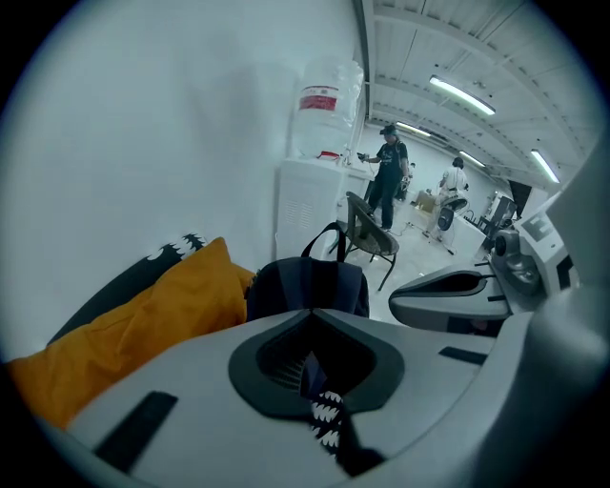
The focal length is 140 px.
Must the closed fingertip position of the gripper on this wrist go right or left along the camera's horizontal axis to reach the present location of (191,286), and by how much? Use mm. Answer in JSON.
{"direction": "left", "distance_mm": 233}

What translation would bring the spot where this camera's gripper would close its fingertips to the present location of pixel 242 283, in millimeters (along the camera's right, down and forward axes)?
(-190, 65, 263)

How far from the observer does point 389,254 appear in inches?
36.11

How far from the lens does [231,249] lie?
548 millimetres

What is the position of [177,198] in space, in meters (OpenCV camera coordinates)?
(-0.335, -0.109, 0.290)

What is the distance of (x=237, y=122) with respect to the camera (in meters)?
0.356

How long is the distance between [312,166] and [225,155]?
0.333 m

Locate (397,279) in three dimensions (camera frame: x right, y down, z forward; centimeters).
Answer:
(93.9, 40.6, 134.4)

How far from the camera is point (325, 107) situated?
0.445 m

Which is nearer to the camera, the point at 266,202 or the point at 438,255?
the point at 266,202

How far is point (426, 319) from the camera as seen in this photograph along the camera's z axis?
86mm

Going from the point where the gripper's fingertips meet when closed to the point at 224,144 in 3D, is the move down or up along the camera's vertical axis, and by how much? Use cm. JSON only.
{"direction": "up", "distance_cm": 34.6}

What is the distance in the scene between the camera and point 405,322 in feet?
0.341

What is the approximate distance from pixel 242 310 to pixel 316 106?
740 millimetres

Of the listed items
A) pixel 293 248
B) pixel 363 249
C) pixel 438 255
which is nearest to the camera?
pixel 293 248

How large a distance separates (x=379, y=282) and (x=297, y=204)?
43.87 inches

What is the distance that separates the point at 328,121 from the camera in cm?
48.3

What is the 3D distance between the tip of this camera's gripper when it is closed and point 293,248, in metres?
0.706

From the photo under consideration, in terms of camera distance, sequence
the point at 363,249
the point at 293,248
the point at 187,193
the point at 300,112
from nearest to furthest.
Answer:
the point at 187,193 → the point at 300,112 → the point at 293,248 → the point at 363,249

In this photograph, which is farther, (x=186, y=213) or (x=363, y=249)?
(x=363, y=249)

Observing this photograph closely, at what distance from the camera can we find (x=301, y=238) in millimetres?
760

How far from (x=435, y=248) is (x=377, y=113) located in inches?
169.16

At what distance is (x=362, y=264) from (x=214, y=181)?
1.448m

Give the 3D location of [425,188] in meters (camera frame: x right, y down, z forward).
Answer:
(3.908, -1.758, 3.878)

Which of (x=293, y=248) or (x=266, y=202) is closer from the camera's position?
(x=266, y=202)

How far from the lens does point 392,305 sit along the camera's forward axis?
11.7 centimetres

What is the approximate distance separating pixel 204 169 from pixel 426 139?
225.76 inches
